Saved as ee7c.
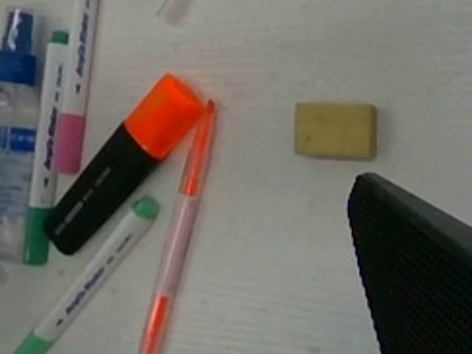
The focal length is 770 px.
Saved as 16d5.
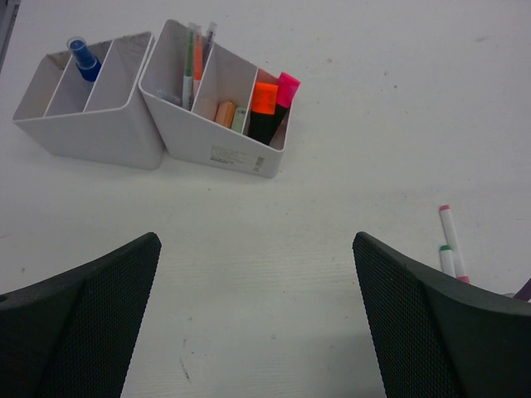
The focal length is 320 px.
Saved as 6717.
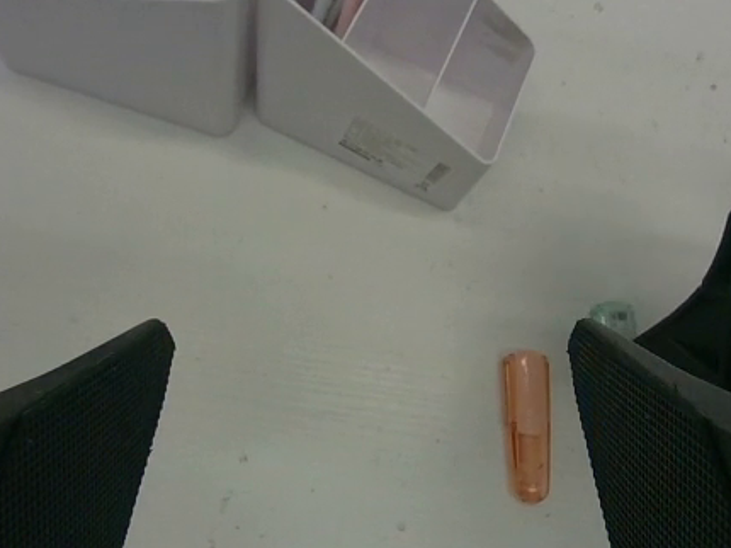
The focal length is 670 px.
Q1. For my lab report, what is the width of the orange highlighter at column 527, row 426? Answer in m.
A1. 0.027 meters.

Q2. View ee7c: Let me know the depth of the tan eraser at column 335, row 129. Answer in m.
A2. 0.316 meters.

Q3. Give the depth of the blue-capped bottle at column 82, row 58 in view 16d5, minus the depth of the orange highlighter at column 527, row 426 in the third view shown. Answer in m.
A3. -0.066 meters.

